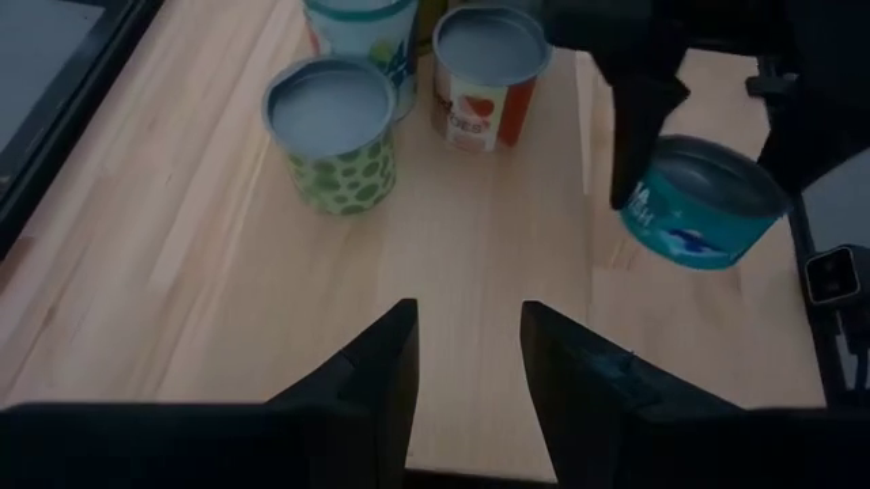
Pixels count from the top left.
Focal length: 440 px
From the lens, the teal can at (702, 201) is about 7.9 inches away.
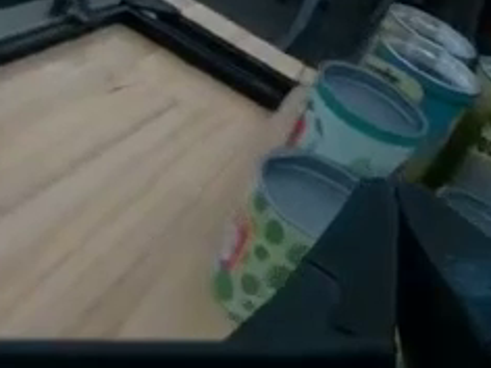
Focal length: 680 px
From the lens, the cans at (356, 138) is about 12.5 inches away.
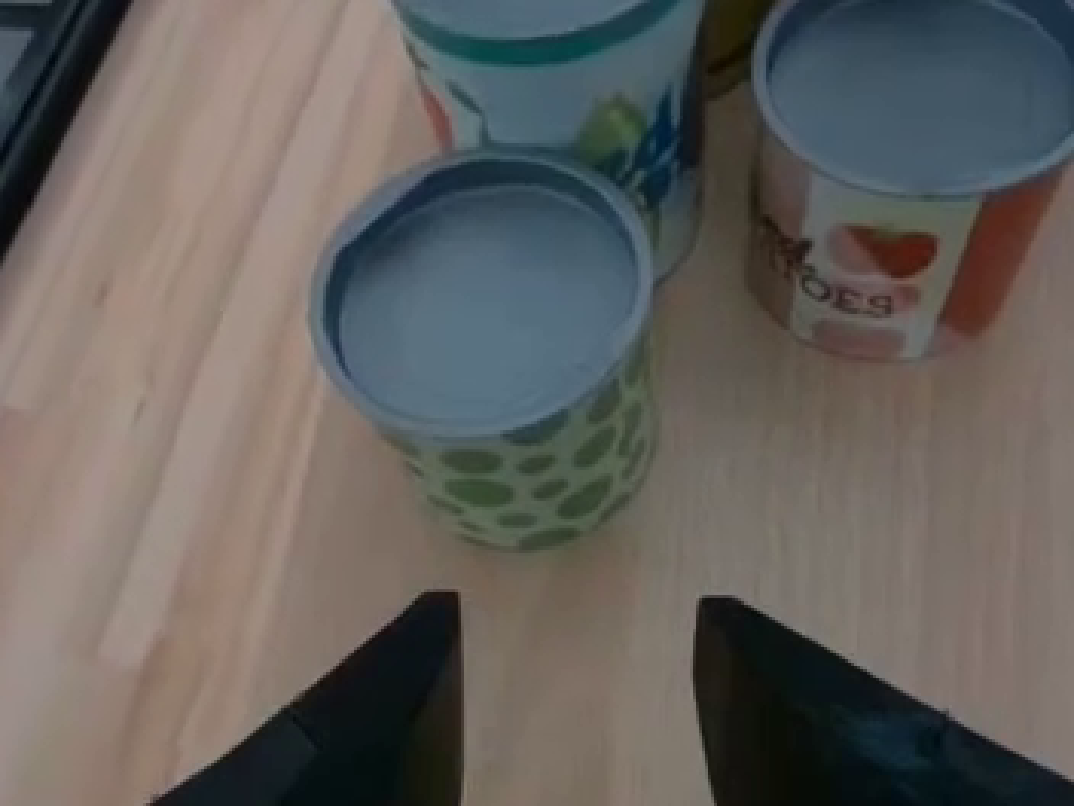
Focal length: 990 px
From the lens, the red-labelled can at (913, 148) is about 7.3 inches away.
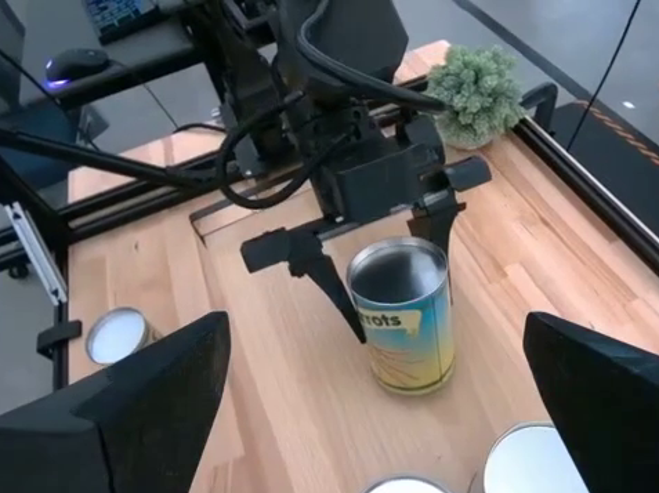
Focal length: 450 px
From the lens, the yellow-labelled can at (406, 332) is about 12.3 inches away.
